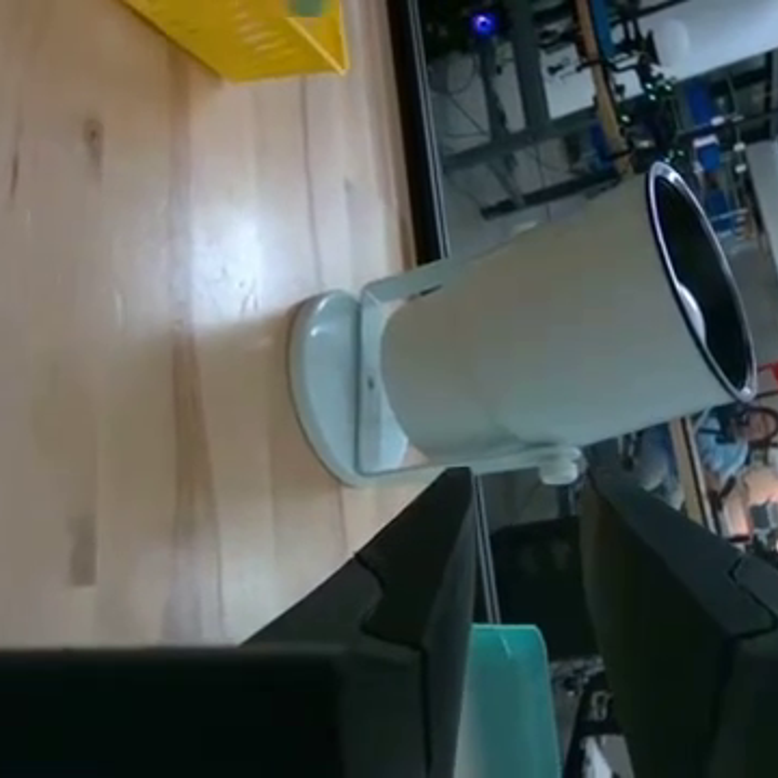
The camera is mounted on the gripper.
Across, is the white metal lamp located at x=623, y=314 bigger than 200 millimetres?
No.

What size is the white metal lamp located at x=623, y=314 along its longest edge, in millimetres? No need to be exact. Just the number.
218

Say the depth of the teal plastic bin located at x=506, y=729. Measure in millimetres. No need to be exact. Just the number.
370

